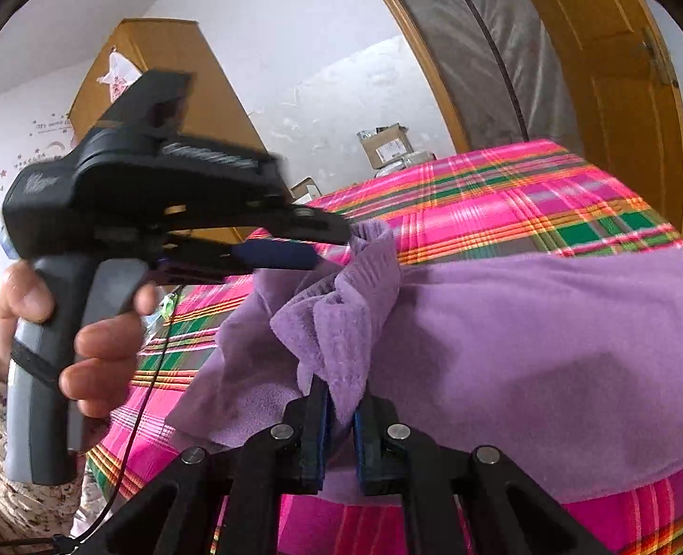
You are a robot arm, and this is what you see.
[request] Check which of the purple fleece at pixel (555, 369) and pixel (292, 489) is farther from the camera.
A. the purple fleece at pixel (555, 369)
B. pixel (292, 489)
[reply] A
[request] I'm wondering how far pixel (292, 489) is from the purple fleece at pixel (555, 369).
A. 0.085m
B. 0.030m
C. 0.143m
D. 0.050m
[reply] C
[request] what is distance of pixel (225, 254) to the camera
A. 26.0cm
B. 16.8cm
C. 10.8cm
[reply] B
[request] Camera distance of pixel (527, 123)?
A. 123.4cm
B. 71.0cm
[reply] A
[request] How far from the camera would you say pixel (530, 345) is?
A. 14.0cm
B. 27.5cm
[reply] A
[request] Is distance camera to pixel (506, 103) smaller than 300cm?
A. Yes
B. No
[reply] A
